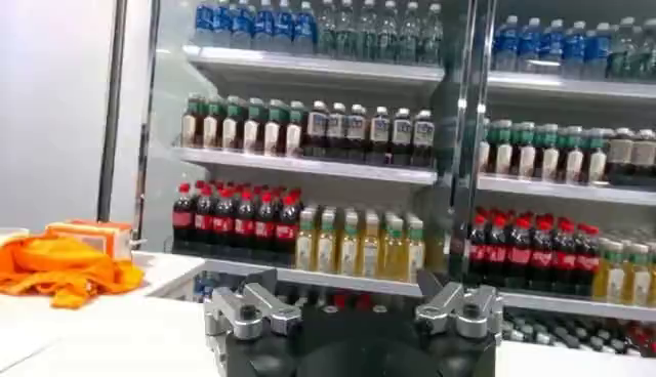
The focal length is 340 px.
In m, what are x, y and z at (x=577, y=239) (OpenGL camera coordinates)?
(0.798, -0.149, -1.076)

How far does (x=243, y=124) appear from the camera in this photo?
1162 millimetres

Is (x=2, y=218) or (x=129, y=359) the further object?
(x=2, y=218)

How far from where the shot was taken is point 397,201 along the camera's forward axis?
55.27 inches

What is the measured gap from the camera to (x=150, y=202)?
1199 mm

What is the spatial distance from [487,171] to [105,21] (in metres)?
2.093

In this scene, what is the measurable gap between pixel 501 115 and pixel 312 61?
2.535 ft

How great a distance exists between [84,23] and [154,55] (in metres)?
1.304

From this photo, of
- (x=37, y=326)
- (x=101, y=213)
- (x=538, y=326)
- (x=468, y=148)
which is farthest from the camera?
(x=101, y=213)

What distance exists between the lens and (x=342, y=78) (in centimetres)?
120.6

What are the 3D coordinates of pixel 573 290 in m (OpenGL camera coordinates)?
(0.784, -0.313, -1.075)

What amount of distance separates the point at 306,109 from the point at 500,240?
770 mm

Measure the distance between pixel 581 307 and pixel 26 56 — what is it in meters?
2.832

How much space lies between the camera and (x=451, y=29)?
1110mm

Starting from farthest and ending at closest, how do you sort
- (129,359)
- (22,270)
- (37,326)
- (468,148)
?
(468,148)
(22,270)
(37,326)
(129,359)

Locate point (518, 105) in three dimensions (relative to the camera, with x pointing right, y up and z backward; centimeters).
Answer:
(72.8, 33.8, -129.5)

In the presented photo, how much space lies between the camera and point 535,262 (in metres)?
1.075

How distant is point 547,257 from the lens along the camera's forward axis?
3.508 ft

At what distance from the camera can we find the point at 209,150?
1.136 metres

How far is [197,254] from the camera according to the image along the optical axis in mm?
1123

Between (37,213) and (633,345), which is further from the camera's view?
(37,213)

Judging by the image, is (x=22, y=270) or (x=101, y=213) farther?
(x=101, y=213)

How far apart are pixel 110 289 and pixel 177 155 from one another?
640 mm
